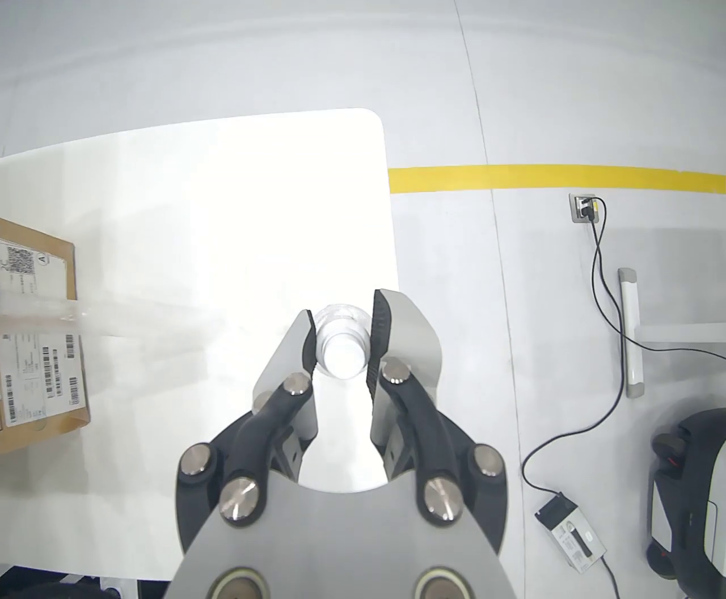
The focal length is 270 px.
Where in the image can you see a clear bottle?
(340, 355)

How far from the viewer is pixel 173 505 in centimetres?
31.8

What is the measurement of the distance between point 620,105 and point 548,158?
1.766 ft

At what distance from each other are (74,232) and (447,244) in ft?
3.14

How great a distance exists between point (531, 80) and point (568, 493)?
5.425 ft

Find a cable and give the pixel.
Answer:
[602, 278]

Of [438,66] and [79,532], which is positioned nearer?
[79,532]

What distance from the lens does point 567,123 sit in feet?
3.56

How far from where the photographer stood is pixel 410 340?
0.10 m

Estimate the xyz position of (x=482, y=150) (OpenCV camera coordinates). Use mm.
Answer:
(505, -610, 1048)

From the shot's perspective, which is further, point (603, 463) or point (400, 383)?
point (603, 463)

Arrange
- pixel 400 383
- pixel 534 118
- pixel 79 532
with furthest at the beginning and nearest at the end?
pixel 534 118 → pixel 79 532 → pixel 400 383

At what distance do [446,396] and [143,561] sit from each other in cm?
83.4

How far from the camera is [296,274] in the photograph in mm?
339

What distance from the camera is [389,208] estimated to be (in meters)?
0.35

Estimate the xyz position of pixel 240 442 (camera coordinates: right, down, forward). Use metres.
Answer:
(-0.030, 0.035, 0.070)

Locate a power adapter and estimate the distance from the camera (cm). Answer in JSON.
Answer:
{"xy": [571, 536], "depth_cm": 84.8}

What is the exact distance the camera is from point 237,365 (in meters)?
0.33

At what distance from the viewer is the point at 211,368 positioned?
1.079 feet

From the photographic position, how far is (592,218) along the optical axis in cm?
103.8
